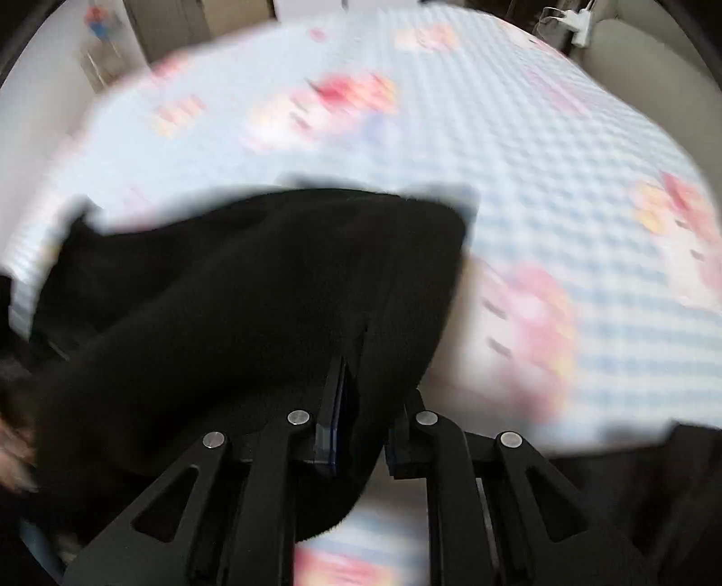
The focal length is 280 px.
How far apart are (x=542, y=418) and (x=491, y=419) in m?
0.044

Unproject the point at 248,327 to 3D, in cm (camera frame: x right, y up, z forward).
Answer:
(-7.7, -2.0, 18.2)

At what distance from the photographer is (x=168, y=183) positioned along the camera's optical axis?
30.3 centimetres

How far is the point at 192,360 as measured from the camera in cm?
16.8

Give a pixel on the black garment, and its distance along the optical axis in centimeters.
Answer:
[253,307], 18.7 centimeters

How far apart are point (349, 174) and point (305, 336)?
0.170m

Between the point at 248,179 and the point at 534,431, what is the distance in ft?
1.194

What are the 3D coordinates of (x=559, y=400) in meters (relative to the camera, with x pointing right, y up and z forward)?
(0.152, -0.078, 0.163)

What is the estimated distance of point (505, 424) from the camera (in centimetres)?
16.2

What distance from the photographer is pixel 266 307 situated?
0.188 m

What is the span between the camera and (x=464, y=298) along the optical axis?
8.03 inches

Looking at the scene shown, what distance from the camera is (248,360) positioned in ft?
0.581

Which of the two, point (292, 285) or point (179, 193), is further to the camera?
point (179, 193)

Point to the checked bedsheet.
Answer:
(541, 149)

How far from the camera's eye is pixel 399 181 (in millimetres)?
251

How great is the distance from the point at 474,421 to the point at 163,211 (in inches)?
15.94

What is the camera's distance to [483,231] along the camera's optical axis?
22.4cm
